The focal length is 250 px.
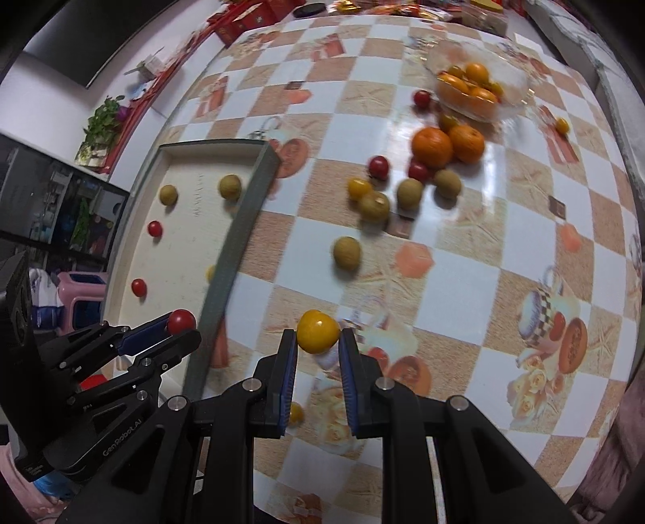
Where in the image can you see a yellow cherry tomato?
(318,331)

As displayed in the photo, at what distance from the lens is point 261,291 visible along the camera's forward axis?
0.750ft

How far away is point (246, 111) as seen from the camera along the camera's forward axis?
28.2 cm

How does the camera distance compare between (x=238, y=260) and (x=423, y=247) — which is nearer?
(x=423, y=247)

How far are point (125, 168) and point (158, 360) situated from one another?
5.236 feet

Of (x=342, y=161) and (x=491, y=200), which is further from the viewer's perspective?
(x=342, y=161)

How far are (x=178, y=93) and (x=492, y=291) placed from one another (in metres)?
1.935

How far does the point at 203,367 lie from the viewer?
22.5 cm

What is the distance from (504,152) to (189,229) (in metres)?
0.360

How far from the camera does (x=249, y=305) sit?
0.230 m

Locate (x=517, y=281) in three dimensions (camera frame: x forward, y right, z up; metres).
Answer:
(0.160, 0.169, -0.005)

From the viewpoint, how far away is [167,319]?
0.166m

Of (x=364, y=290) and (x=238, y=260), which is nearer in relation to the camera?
(x=364, y=290)

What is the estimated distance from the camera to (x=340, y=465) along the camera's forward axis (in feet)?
0.587

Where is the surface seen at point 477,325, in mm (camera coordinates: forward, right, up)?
(167, 130, -40)

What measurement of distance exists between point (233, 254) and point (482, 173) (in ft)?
0.817

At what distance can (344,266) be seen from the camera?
7.56 inches

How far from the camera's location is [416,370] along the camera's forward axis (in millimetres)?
177

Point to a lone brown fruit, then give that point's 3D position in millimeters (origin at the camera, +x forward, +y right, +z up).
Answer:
(346, 252), at (187, 23, 17)
